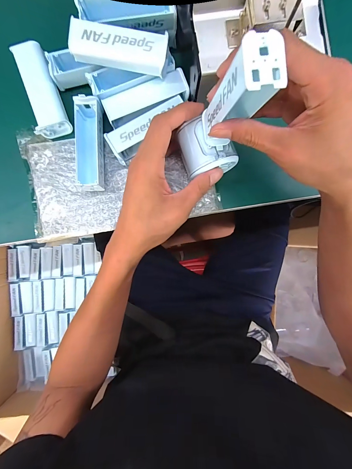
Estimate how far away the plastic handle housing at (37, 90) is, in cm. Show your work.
Edge pixels: (24, 42), (56, 138)
Physical size ≈ 12.1 cm
Apparent size = sqrt((56 - 24)^2 + (138 - 42)^2) = 101 px
Focal length ≈ 220 px
Distance = focal length * physical size / apparent size = 220 * 12.1 / 101 = 26.4 cm
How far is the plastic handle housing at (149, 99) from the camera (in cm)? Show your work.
Edge pixels: (106, 115), (186, 81)
Physical size ≈ 10.4 cm
Apparent size = sqrt((186 - 106)^2 + (115 - 81)^2) = 87 px
Distance = focal length * physical size / apparent size = 220 * 10.4 / 87 = 26.3 cm
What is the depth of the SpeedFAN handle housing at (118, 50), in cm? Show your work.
Edge pixels: (68, 38), (167, 55)
Physical size ≈ 10.8 cm
Apparent size = sqrt((167 - 68)^2 + (55 - 38)^2) = 100 px
Distance = focal length * physical size / apparent size = 220 * 10.8 / 100 = 23.8 cm
